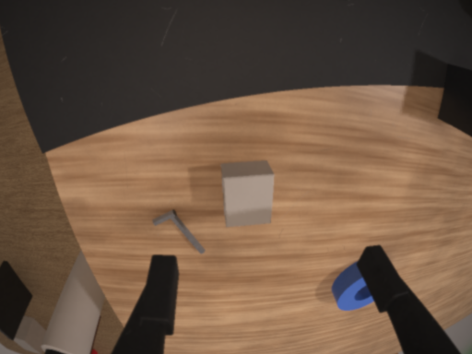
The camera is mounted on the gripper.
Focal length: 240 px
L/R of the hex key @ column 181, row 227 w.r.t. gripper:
left
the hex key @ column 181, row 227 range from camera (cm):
16.0
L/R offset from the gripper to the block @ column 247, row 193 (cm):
left 0.9
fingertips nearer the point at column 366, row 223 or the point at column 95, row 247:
point at column 366, row 223
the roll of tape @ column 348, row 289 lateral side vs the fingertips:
right
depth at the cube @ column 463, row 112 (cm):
9.0
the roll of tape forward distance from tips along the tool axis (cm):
4.2
